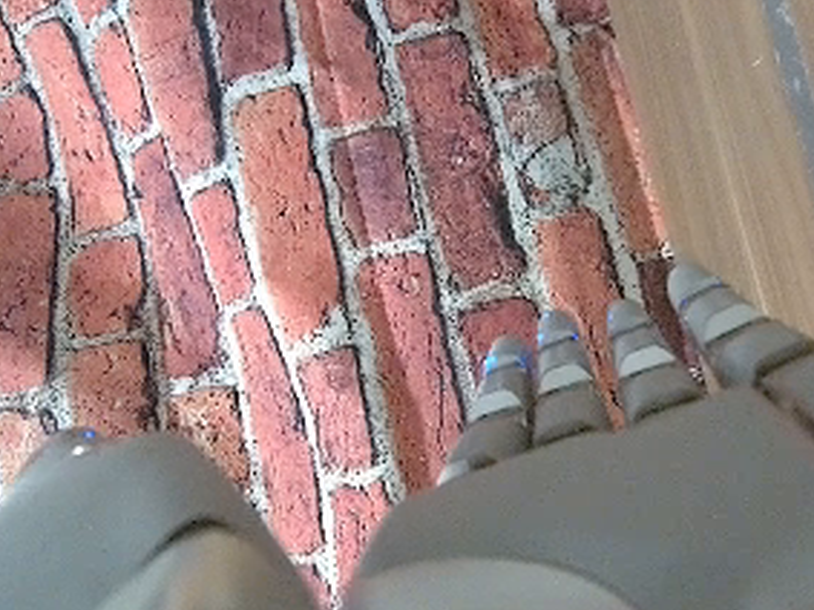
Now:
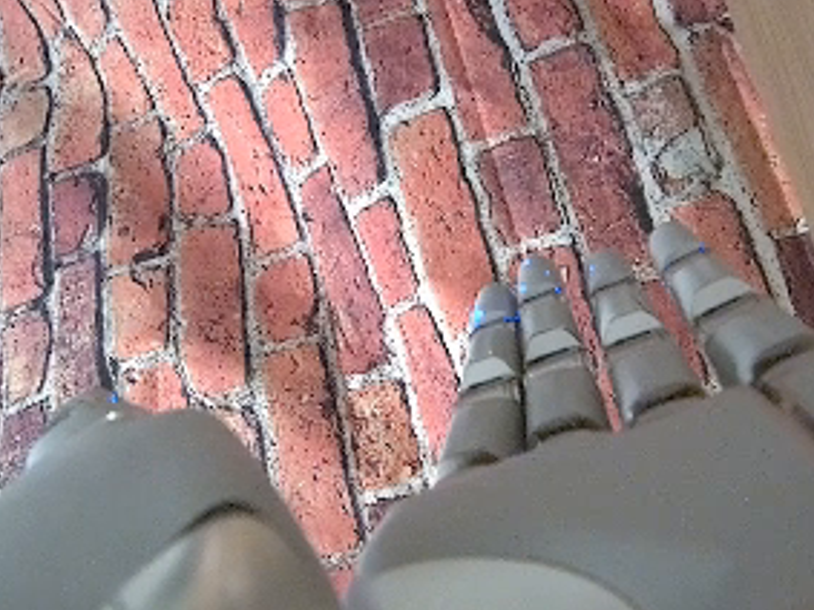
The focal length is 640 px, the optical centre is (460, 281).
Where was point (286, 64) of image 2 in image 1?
[117, 13]
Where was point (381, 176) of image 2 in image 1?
[219, 156]
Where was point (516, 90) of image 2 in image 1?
[379, 75]
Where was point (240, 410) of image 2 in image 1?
[36, 414]
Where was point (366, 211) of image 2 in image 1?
[201, 194]
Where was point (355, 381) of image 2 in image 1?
[181, 385]
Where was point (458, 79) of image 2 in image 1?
[316, 54]
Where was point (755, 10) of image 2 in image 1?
[631, 18]
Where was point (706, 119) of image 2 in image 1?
[579, 128]
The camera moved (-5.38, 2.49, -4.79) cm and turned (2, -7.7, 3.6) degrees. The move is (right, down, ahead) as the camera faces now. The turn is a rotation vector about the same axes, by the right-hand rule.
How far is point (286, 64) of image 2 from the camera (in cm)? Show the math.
Match in image 1: (117, 13)
Lens distortion: small, but non-square pixels can throw off triangulation
Depth ≈ 63.4 cm
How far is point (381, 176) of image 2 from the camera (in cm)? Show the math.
Match in image 1: (219, 156)
Lens distortion: small, but non-square pixels can throw off triangulation
Depth ≈ 58.0 cm
